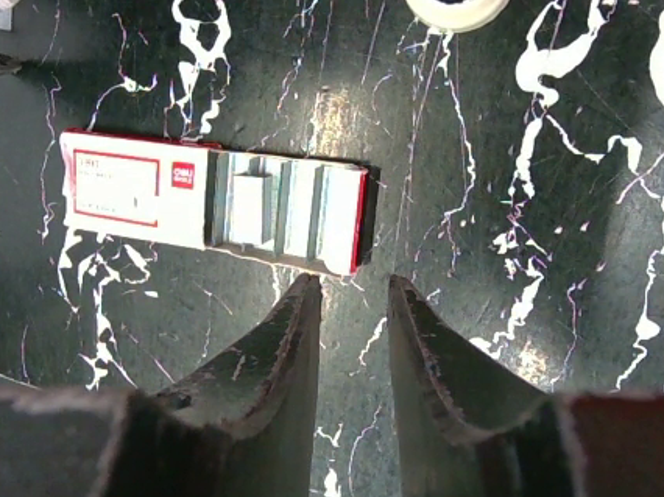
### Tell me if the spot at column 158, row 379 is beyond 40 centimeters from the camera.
no

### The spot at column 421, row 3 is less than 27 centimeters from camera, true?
yes

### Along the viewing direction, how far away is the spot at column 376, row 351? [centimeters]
23.3 centimeters

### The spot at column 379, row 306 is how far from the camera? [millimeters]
228 millimeters

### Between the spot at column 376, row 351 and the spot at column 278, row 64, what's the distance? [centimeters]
11.3 centimeters

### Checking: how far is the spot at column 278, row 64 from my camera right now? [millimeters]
222 millimeters

